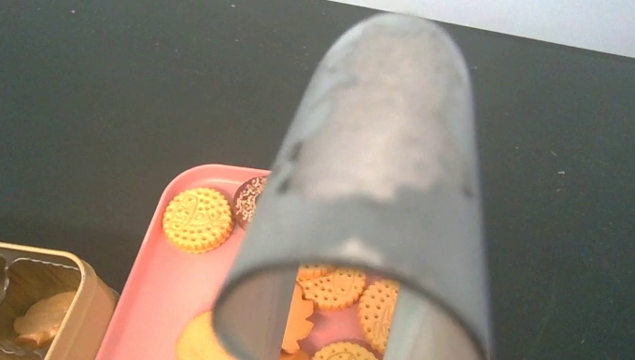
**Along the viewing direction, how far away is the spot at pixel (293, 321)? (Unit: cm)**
23.2 centimetres

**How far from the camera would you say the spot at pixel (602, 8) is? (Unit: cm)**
41.5 centimetres

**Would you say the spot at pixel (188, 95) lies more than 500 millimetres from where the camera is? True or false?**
false

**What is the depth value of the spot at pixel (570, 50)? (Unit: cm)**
42.8 centimetres

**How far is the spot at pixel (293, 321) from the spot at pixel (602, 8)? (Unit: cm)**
43.5 centimetres

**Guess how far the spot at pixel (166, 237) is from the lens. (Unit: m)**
0.270 metres

